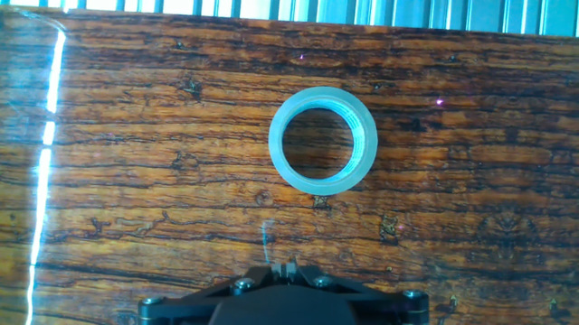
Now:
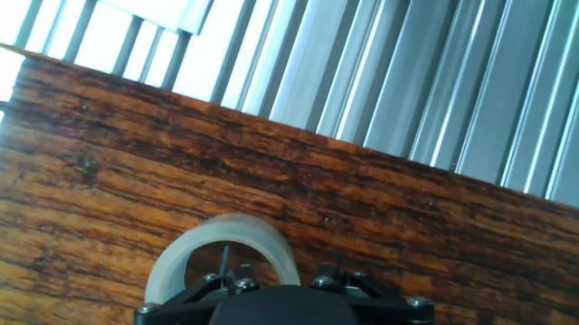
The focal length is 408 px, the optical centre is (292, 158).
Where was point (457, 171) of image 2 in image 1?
[467, 26]
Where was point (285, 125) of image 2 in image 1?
[330, 23]
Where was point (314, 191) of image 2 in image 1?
[362, 69]
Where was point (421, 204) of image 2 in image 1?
[445, 59]
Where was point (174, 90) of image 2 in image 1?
[241, 16]
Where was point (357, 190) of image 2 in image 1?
[395, 59]
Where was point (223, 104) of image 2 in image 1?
[279, 18]
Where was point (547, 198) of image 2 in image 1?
[541, 33]
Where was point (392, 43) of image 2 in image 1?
out of view
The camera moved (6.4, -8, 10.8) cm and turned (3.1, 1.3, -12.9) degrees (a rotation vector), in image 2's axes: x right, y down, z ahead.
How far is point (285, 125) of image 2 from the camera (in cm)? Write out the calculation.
In image 1: (330, 23)
Lens distortion: small
Without the rotation = (330, 23) rotated by (-3.1, -1.3, 12.9) degrees = (346, 58)
Disparity in y = 58 − 125 = -67 px
Pixels from centre = 58 − 158 = -100 px
Depth = (focal length × move down − pixels from centre × move ahead) / disparity = (408 × (-8) − (-100) × 10.8) / (-67) = (-3264 − (-1080)) / (-67) = -2184 / (-67) = 32.6 cm
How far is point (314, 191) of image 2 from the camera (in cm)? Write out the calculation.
In image 1: (362, 69)
Lens distortion: small
Without the rotation = (362, 69) rotated by (-3.1, -1.3, 12.9) degrees = (367, 109)
Disparity in y = 109 − 191 = -82 px
Pixels from centre = 109 − 158 = -49 px
Depth = (focal length × move down − pixels from centre × move ahead) / disparity = (408 × (-8) − (-49) × 10.8) / (-82) = (-3264 − (-529.2)) / (-82) = -2734.8 / (-82) = 33.4 cm
